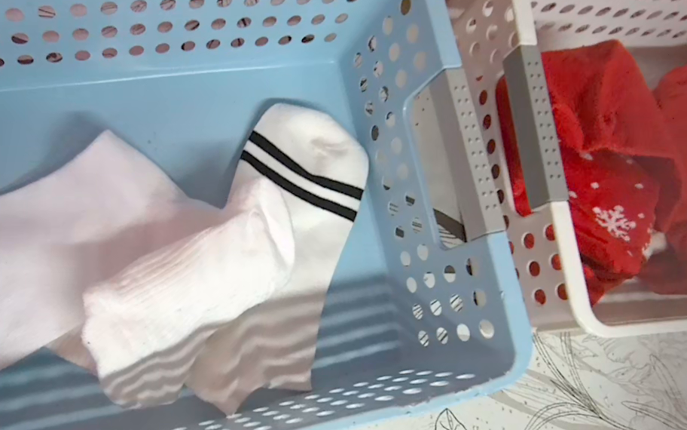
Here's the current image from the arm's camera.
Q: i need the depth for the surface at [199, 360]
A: 255 mm.
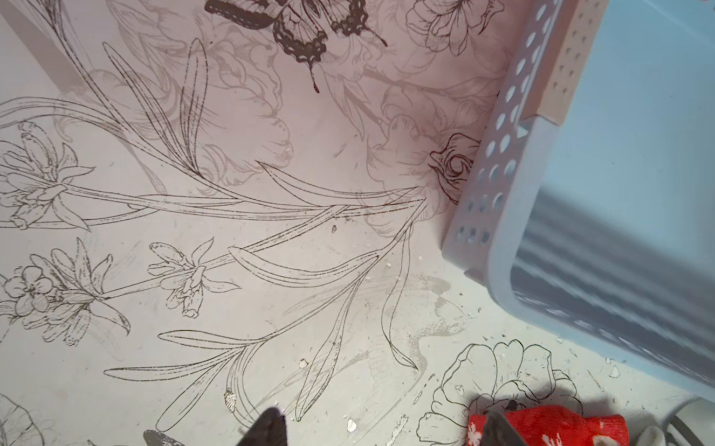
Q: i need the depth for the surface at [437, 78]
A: 203 mm.
